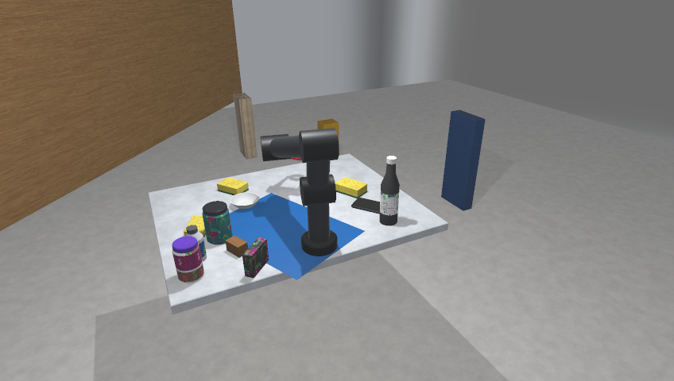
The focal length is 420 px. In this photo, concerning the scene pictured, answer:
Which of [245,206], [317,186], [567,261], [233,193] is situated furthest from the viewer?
[567,261]

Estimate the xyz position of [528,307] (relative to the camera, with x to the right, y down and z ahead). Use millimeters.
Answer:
(983, 601, 2136)

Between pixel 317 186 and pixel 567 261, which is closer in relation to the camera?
pixel 317 186

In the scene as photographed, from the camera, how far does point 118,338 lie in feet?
6.483

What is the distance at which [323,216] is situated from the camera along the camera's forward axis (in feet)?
3.921

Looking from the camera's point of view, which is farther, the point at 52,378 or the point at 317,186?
the point at 52,378

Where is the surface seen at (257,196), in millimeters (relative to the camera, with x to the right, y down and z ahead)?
(-288, 22, 1518)

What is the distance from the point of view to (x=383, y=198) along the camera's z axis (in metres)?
1.344

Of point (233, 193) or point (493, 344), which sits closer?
point (233, 193)

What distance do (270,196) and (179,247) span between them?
0.534 metres

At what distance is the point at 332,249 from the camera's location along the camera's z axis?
123.5 centimetres

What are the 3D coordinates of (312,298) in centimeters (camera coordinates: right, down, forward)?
(-12.9, 57.2, 221.6)

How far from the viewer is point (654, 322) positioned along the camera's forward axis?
6.673 ft

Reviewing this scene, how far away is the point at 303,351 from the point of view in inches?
74.71

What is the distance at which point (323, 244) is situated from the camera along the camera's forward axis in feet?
4.004

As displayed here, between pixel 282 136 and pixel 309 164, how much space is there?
0.972ft

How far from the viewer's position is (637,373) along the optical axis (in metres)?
1.774

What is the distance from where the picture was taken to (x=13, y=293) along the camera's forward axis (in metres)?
2.273

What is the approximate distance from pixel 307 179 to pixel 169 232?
21.23 inches

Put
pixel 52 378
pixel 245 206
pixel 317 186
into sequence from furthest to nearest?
1. pixel 52 378
2. pixel 245 206
3. pixel 317 186

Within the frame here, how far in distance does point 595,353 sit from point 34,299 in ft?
9.192

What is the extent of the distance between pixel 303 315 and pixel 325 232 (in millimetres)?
1025

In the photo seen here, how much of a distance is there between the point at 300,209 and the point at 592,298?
170.9 cm
